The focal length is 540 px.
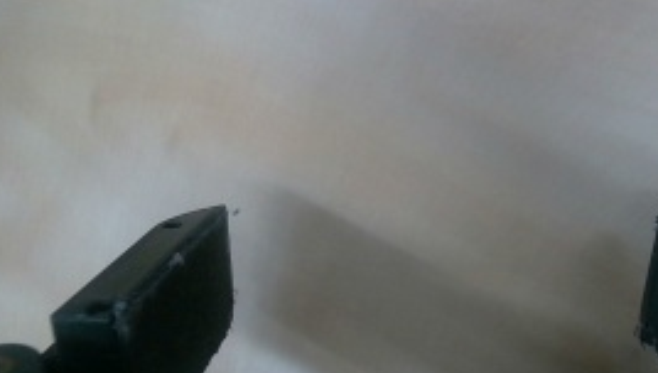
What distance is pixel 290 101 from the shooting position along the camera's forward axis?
119 millimetres

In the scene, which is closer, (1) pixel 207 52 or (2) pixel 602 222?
(2) pixel 602 222

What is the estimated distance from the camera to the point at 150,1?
0.128 m

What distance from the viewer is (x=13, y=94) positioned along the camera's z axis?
132 millimetres

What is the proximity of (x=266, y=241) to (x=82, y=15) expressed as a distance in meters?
0.068

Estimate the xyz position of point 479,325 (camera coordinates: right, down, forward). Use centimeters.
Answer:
(3.1, 2.8, 10.5)

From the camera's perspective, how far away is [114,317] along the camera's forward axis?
0.063 metres

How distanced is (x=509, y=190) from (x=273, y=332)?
58 millimetres

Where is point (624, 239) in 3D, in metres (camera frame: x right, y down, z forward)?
(0.060, 0.011, 0.101)

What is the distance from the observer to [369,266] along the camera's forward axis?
4.38 inches

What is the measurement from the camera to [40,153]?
129 mm

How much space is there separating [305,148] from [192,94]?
0.094 feet

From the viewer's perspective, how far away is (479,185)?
0.108 m

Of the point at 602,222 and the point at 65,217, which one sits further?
the point at 65,217

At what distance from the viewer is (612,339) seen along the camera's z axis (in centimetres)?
10.0

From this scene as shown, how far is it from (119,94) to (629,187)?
0.113 meters

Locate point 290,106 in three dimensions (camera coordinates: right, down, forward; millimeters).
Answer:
(-8, -17, 119)

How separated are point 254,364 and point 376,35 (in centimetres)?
7.5

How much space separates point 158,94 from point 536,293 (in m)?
0.093

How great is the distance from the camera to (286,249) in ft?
0.378

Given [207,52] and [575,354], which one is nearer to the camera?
[575,354]
